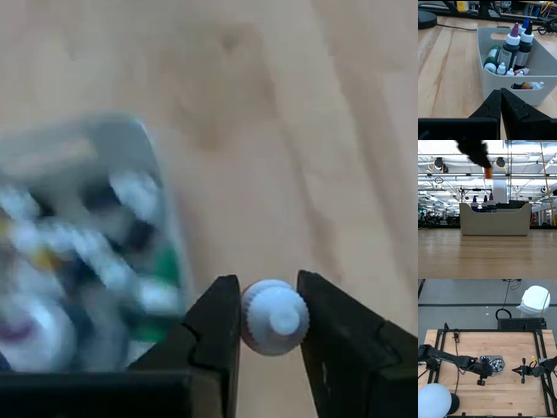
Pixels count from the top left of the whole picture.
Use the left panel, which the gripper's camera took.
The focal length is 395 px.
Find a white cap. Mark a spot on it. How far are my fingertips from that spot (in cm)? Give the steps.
Where the fingertips would meet: pixel (264, 285), depth ≈ 11.0 cm
White cap: pixel (273, 317), depth ≈ 8.7 cm
Ahead = object depth - fingertip depth = 8.7 - 11.0 = -2.3 cm
Right of the fingertips ≈ 0.0 cm
Down from the fingertips ≈ 0.3 cm
Total distance = √(ahead² + right² + down²) = √((-2.3)² + 0.0² + 0.3²) = 2.3 cm
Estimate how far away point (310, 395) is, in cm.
23.4
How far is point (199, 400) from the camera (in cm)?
4.1
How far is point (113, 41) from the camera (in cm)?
31.2
